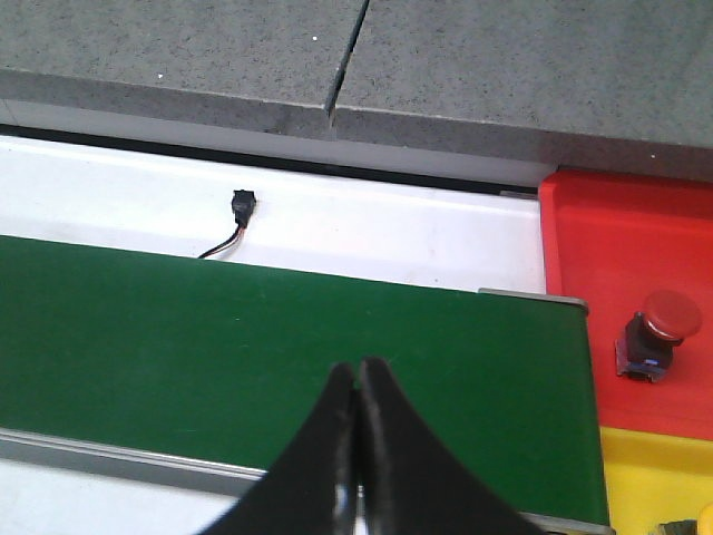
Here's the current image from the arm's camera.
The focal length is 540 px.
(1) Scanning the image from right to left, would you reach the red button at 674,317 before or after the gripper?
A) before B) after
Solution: A) before
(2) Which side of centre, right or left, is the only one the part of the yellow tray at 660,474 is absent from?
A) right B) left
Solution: B) left
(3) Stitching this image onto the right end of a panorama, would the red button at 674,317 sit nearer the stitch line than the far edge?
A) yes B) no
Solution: B) no
